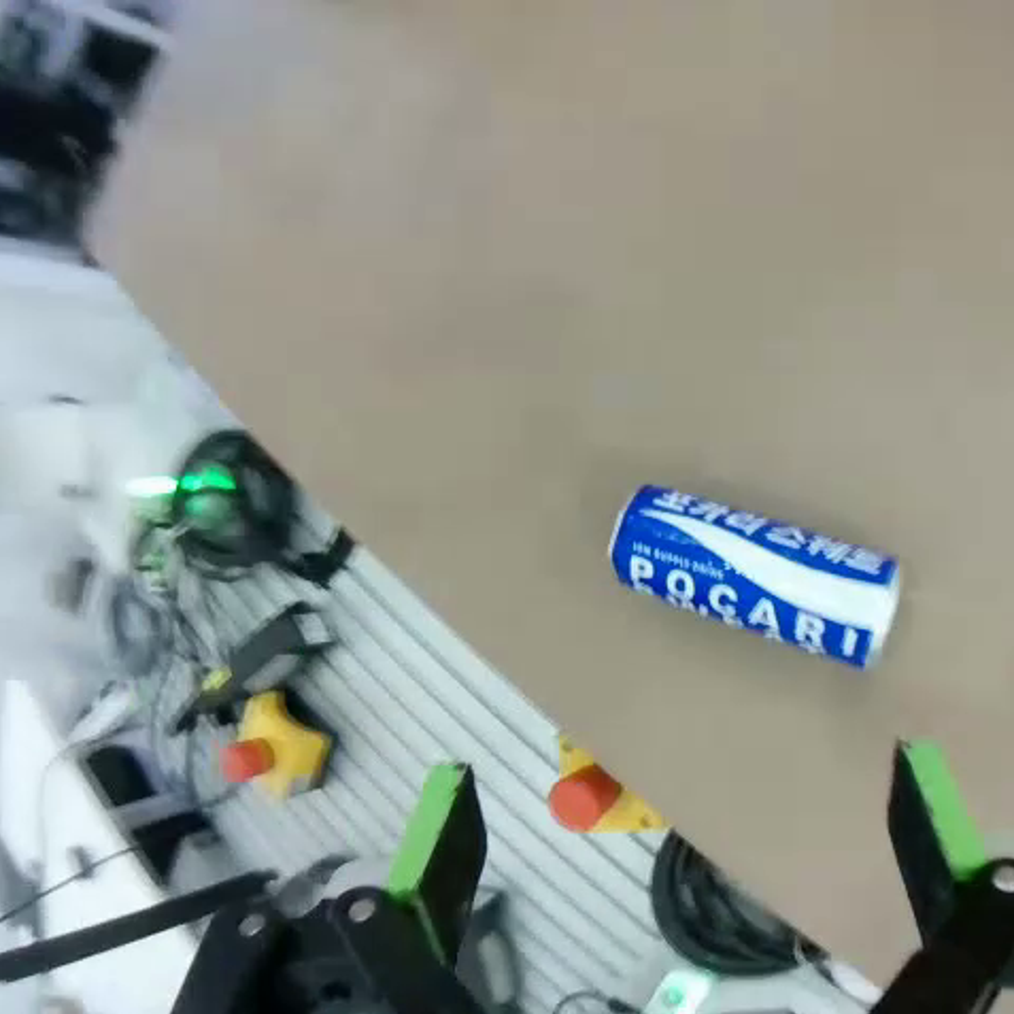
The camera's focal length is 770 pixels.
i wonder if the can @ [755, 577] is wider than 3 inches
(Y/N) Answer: N
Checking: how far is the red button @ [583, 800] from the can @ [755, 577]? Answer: 8.5 inches
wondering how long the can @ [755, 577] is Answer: 5.4 inches
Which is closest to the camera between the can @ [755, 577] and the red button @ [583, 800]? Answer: The can
